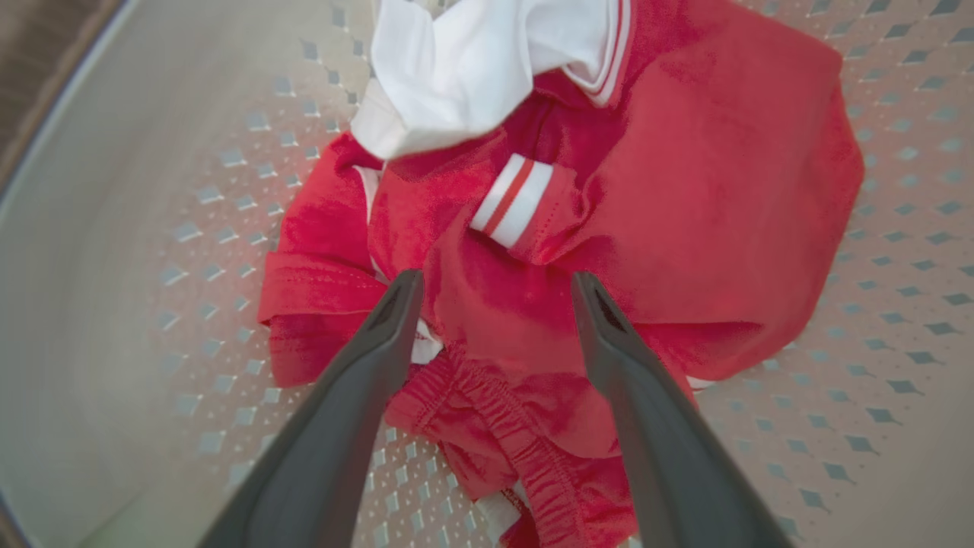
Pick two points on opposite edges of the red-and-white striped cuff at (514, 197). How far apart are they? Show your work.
Physical span ≈ 3.3 cm
Endpoints: (491, 237), (536, 161)
Span in the image = √((536 - 491)² + (237 - 161)²) = 88 px
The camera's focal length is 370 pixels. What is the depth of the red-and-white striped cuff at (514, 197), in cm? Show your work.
Distance from the camera = focal length · physical span / span in the image = 370 · 3.3 / 88 = 13.9 cm
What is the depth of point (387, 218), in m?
0.137
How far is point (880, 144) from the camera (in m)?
0.149
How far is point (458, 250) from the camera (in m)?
0.137
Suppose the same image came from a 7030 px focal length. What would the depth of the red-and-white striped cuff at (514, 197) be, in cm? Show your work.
Distance from the camera = focal length · physical span / span in the image = 7030 · 3.3 / 88 = 263.6 cm
